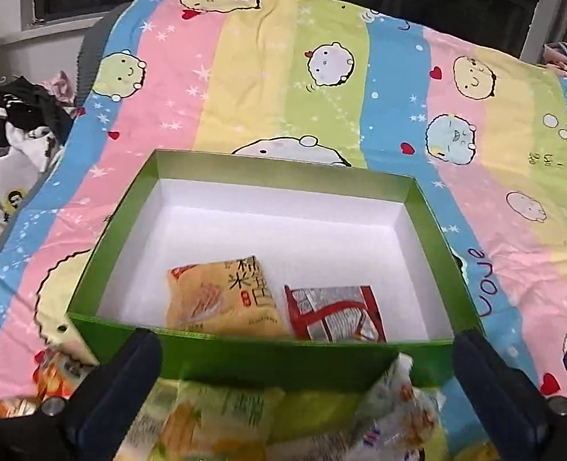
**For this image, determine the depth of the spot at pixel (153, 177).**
~332mm

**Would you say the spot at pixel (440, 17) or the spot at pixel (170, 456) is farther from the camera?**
the spot at pixel (440, 17)

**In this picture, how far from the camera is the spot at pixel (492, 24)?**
~1156mm

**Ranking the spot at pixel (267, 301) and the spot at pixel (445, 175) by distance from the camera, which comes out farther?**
the spot at pixel (445, 175)

